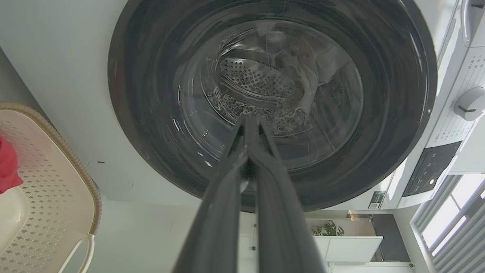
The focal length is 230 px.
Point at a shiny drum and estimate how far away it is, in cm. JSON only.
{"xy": [256, 83], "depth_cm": 41.2}
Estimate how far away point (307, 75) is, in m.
0.379
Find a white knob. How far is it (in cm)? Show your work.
Position in the image: (473, 103)
Opposite edges: (463, 93), (484, 114)
Size in pixels = sqrt((484 - 463)^2 + (114 - 93)^2) = 30 px
Physical size ≈ 4.7 cm
Depth = focal length * physical size / size in pixels = 230 * 4.7 / 30 = 36.0 cm
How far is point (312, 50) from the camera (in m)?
0.337
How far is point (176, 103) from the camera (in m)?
0.390
